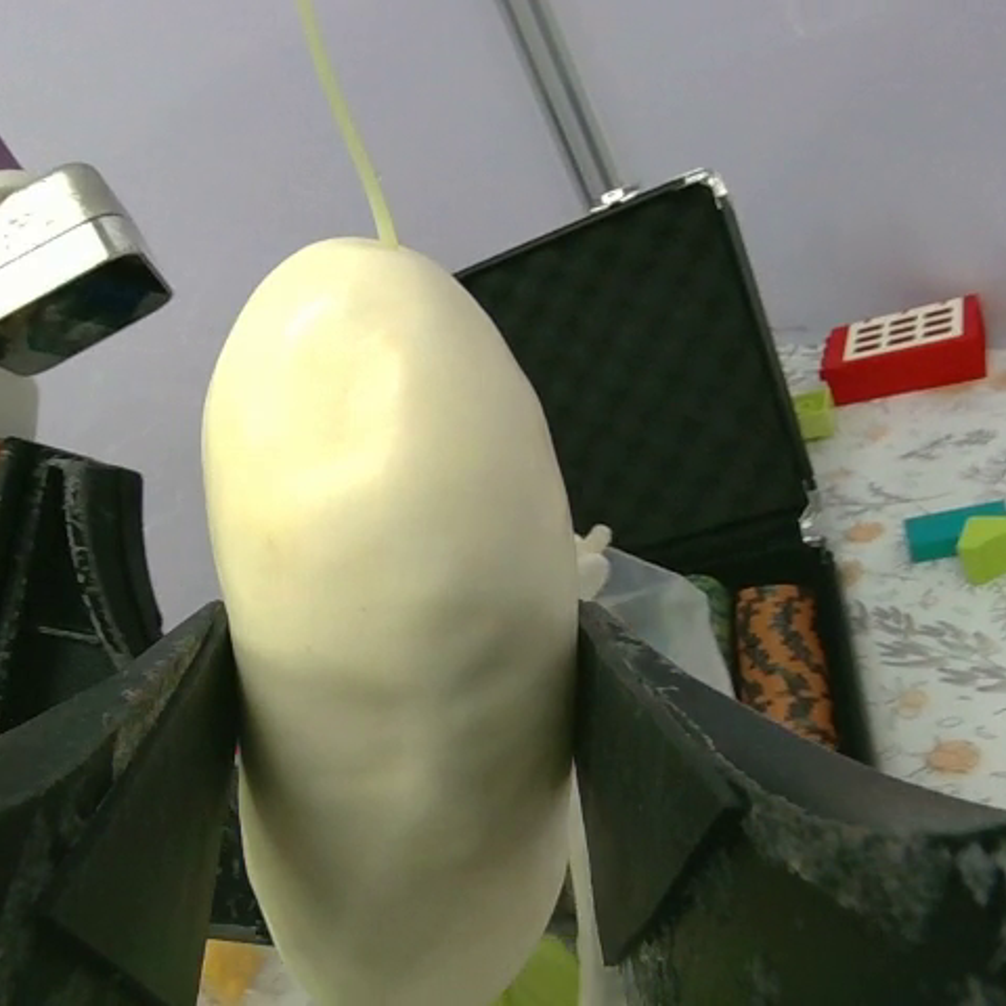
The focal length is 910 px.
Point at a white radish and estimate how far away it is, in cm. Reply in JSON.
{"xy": [388, 514], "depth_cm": 10.5}
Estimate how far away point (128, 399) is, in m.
0.681
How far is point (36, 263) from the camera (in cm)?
18.7
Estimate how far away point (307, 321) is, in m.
0.107
